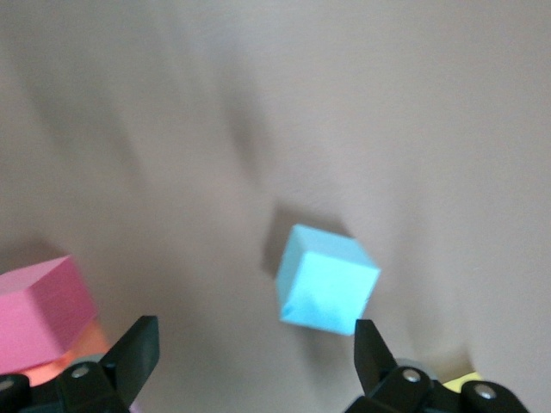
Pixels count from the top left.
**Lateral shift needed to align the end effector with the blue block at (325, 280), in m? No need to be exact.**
0.04 m to the right

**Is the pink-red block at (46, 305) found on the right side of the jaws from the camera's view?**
no

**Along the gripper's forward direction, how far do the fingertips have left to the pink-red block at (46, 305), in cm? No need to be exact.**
8 cm

